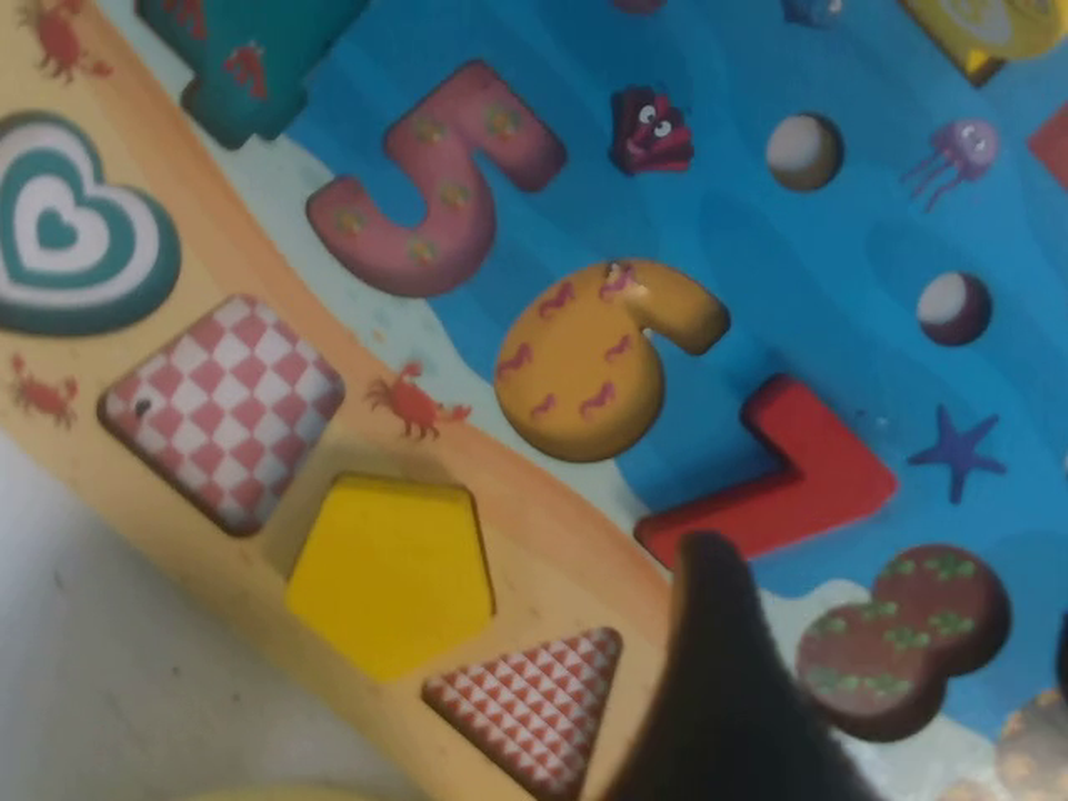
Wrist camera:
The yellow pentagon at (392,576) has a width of 3.4 cm.
